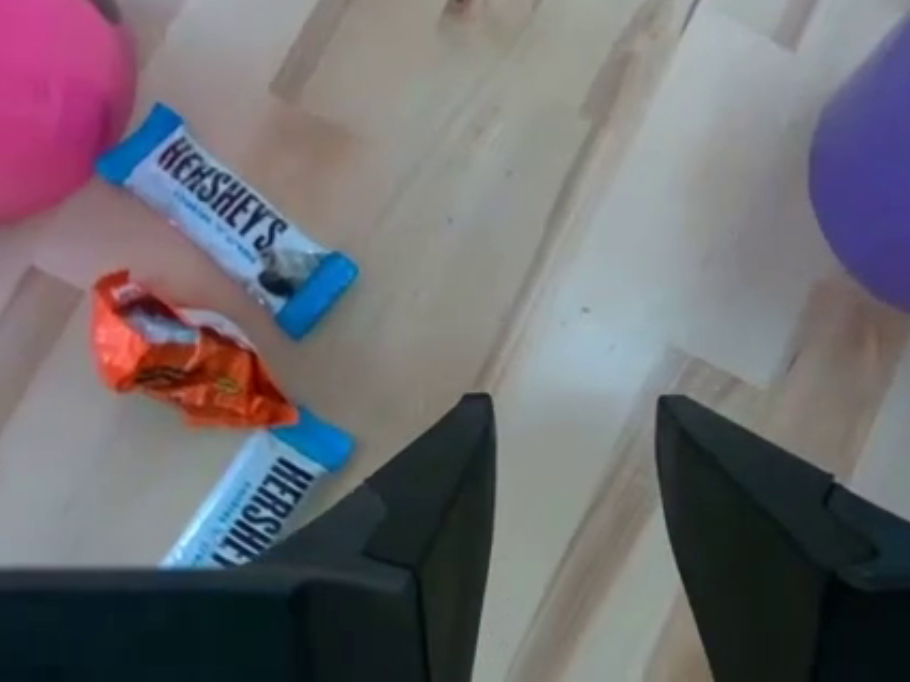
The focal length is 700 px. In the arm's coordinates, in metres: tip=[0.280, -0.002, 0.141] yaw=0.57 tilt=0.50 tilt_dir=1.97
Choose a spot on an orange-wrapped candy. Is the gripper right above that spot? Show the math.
Orange-wrapped candy: pixel (172, 352)
Spot straight below the gripper: (508, 410)
Error right in the image: about -0.110 m
Error up in the image: about 0.019 m
Image right, in the arm's axes = (cos(yaw), sin(yaw)) = (cos(0.57), sin(0.57)) = (0.842, 0.540)
Image up, in the arm's axes = (-sin(yaw), cos(yaw)) = (-0.540, 0.842)
Move = error right * image right + error up * image up = -0.110 * (0.842, 0.540) + 0.019 * (-0.540, 0.842) = (-0.103, -0.043) m
Goal = tip + move = (0.280, -0.002) + (-0.103, -0.043) = (0.177, -0.045) m
Distance to move = sqrt((-0.103)^2 + (-0.043)^2) = 0.112 m
Lined up (within 0.02 m)? 0.112 >= 0.02, so no
